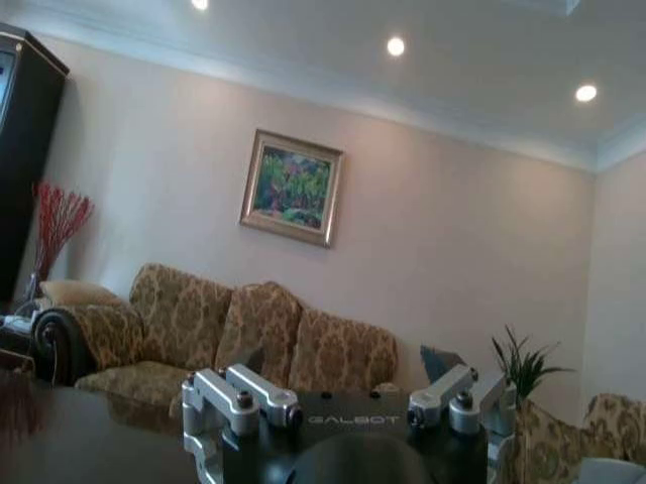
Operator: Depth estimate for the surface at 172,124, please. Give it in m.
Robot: 2.96 m.
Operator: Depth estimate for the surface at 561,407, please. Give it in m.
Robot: 2.66 m.
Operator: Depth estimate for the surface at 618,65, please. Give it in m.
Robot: 2.22 m.
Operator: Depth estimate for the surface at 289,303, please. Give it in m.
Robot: 2.54 m.
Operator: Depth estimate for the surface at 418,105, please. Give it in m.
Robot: 2.93 m.
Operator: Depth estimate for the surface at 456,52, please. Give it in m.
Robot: 2.45 m.
